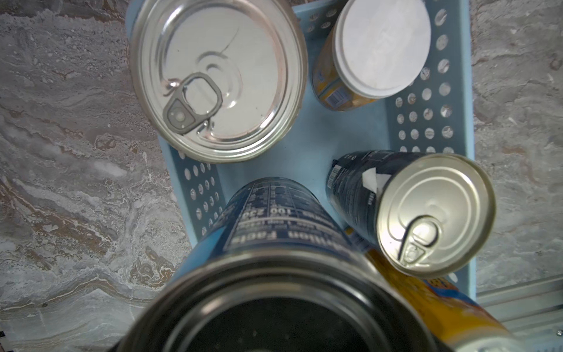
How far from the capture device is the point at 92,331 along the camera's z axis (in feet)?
0.799

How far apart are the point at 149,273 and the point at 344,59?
0.929ft

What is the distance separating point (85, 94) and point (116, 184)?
8.8 cm

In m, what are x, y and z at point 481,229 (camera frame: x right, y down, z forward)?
(0.125, 0.028, 0.120)

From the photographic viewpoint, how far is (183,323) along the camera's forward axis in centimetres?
5.2

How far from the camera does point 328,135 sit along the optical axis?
212 millimetres

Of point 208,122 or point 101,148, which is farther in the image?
point 101,148

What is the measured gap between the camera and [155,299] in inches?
2.03

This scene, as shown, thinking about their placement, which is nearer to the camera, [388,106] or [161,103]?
[161,103]

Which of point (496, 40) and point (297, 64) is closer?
point (297, 64)

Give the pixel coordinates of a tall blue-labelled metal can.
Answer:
[274,219]

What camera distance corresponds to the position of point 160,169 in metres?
0.213

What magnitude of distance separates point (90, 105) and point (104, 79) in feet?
0.096

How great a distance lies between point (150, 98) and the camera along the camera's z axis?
0.310ft

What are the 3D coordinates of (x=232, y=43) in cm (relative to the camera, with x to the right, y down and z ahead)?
(-2.1, -6.0, 9.3)

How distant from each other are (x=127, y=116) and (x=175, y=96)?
0.152m

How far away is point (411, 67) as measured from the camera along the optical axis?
13.1 centimetres

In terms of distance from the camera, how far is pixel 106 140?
205mm
